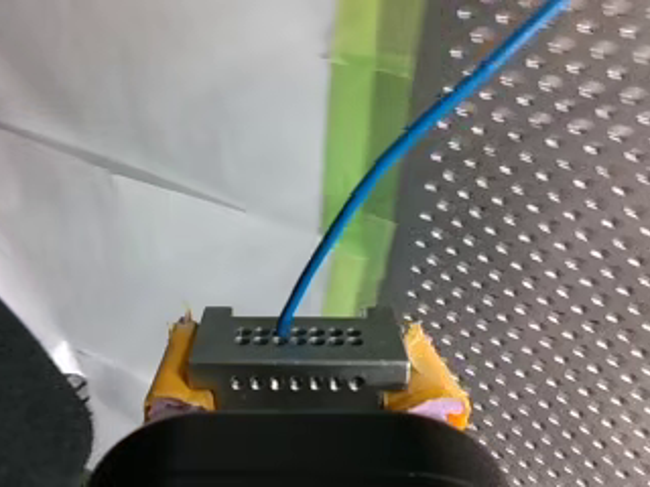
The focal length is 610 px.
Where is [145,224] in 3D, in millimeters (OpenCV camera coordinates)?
(-148, -16, 497)

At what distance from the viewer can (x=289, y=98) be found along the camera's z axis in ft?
1.285

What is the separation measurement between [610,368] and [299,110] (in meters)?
0.253

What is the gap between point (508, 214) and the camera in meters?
0.372

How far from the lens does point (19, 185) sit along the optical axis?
53.5 centimetres

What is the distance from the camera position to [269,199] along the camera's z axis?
1.423 feet

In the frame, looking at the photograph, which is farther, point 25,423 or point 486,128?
point 25,423

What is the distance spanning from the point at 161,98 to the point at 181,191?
7.1 cm

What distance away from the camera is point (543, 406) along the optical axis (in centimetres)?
42.2

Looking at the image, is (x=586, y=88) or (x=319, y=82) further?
(x=319, y=82)

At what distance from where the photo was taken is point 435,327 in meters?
0.428

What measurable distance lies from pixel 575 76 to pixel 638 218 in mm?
86

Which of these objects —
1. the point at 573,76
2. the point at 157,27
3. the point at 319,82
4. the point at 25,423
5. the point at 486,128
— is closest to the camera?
the point at 573,76

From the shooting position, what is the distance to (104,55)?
0.438 meters

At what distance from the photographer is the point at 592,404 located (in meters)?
0.410

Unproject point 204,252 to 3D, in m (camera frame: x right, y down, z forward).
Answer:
(-0.097, 0.007, 0.486)

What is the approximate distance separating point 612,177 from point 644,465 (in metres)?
0.206

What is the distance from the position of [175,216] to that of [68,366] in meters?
0.298

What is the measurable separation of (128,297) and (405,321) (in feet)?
0.876

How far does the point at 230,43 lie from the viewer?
0.392 meters

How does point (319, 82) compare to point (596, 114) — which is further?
point (319, 82)

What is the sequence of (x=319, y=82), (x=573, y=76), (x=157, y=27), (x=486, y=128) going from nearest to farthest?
(x=573, y=76), (x=486, y=128), (x=319, y=82), (x=157, y=27)

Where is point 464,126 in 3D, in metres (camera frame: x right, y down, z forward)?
(0.079, -0.067, 0.358)
